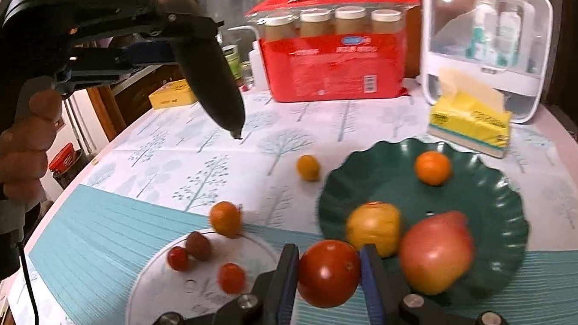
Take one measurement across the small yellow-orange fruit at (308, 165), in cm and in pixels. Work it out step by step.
Real size ≈ 3.6 cm
Opposite edges: (308, 154), (308, 182)
Apparent size = 182 - 154 = 28 px
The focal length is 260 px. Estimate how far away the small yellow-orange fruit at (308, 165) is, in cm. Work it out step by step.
Depth = focal length · real size / apparent size = 260 · 3.6 / 28 = 33.4 cm
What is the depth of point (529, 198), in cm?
28.6
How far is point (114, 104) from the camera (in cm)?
101.2
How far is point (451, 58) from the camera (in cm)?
39.2
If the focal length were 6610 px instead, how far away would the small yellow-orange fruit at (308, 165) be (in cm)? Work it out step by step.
Depth = focal length · real size / apparent size = 6610 · 3.6 / 28 = 849.9 cm
